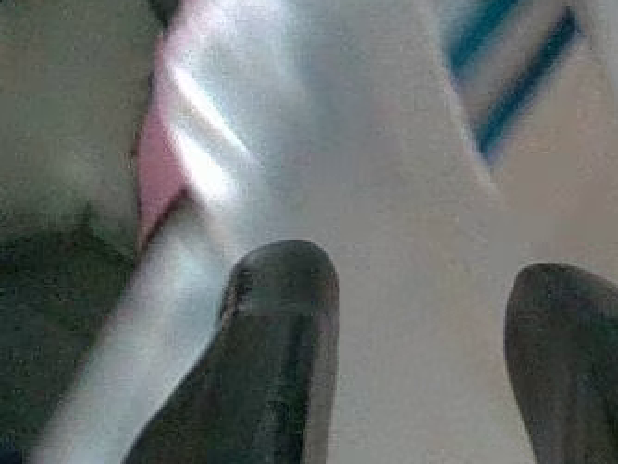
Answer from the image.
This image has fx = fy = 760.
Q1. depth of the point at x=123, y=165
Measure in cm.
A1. 81.9

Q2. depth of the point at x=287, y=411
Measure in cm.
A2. 6.3

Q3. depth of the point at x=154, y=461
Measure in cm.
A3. 6.3

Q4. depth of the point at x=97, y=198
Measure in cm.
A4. 77.3

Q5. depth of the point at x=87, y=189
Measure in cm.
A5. 77.3

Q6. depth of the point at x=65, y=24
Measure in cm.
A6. 96.2

